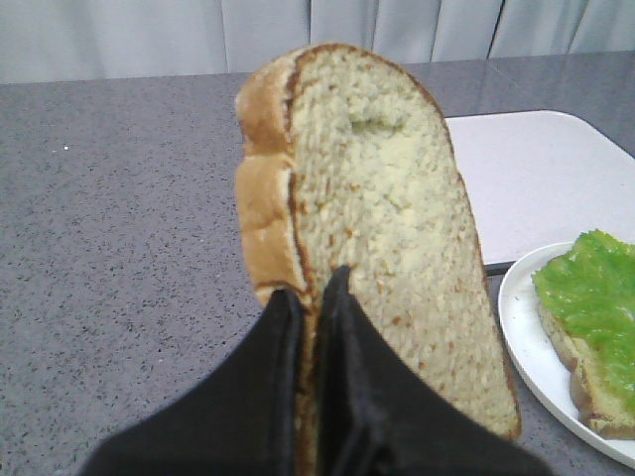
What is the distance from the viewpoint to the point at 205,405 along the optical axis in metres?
0.070

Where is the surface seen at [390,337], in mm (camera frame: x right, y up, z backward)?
(21, -35, -141)

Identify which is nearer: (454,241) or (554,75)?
(454,241)

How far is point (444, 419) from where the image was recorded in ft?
0.228

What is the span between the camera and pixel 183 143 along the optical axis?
52.8 cm

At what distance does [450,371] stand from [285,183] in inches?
3.34

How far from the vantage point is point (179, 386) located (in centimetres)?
29.8

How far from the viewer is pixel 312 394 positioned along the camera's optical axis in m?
0.111

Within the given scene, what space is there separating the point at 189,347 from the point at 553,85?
604mm

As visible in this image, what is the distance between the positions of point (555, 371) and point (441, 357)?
0.196 m

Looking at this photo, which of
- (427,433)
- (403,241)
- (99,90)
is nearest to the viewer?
(427,433)

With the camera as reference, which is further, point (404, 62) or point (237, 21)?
point (404, 62)

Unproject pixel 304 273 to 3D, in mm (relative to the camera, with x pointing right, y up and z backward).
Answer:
(-4, -14, -120)

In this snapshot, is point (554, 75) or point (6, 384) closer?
point (6, 384)

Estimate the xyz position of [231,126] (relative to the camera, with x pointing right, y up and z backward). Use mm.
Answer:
(-100, 103, -562)

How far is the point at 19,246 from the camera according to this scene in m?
0.392

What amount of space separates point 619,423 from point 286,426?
0.883 feet

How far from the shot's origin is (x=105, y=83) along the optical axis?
0.642 m

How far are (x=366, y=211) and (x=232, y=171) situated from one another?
360 millimetres

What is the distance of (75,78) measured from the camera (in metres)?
0.647

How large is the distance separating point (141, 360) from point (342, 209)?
23.1 cm

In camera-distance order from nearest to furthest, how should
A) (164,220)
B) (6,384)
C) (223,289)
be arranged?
(6,384)
(223,289)
(164,220)

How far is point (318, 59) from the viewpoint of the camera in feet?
0.465
